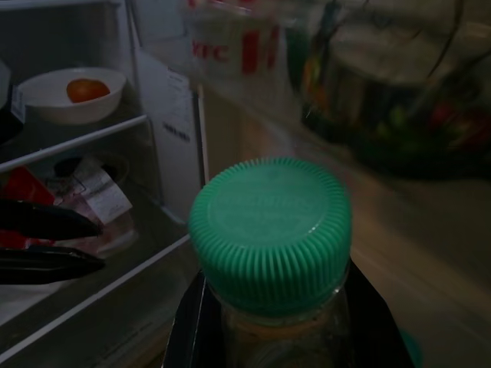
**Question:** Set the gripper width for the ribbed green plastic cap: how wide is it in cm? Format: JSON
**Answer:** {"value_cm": 3.2}

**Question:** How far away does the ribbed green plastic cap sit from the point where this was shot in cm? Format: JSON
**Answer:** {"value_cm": 6.0}

